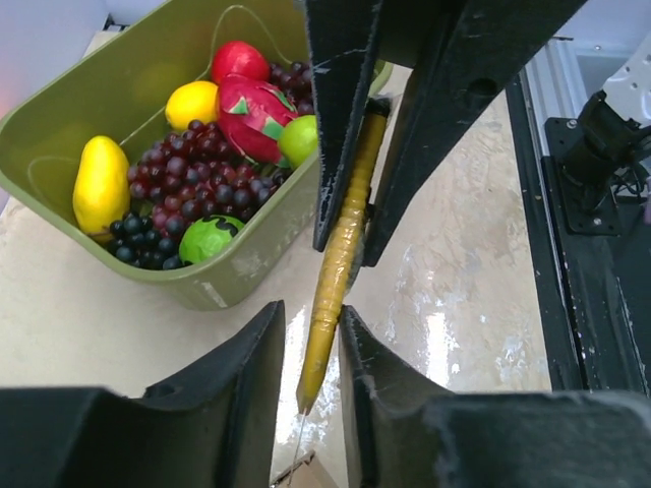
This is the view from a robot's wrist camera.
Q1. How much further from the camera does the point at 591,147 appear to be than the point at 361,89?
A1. Relative to the point at 361,89, the point at 591,147 is further back by 39.3cm.

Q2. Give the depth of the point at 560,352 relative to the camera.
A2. The distance from the camera to the point at 560,352 is 46.0cm.

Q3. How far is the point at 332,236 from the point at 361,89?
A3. The distance of the point at 332,236 from the point at 361,89 is about 5.4cm.

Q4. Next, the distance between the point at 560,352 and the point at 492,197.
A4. The real-world distance between the point at 560,352 and the point at 492,197 is approximately 21.8cm.

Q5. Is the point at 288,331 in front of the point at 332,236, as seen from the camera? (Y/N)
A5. N

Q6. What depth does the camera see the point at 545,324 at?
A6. The depth of the point at 545,324 is 47.4cm.

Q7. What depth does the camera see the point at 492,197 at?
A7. Looking through the camera, the point at 492,197 is about 55.2cm away.

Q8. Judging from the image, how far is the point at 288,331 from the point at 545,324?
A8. Going straight from the point at 288,331 to the point at 545,324 covers 30.9cm.

